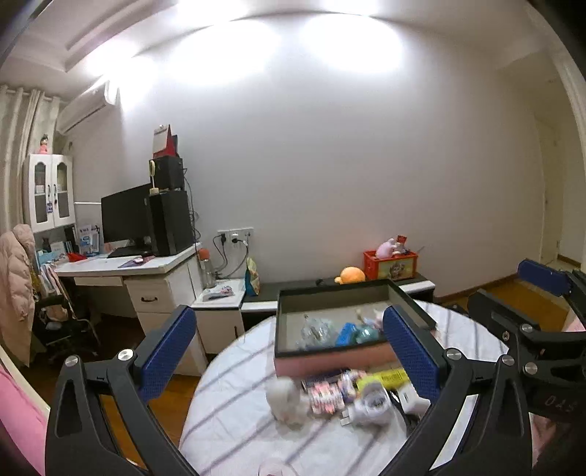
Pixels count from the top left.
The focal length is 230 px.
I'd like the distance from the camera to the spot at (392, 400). About 0.22 meters
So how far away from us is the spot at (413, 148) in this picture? About 1.36 meters
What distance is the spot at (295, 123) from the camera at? About 1.34 meters
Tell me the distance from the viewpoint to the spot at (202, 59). About 1.22 meters
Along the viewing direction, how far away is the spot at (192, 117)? About 1.32 meters
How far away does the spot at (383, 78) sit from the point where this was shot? About 1.25 meters
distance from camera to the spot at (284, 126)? About 1.34 meters
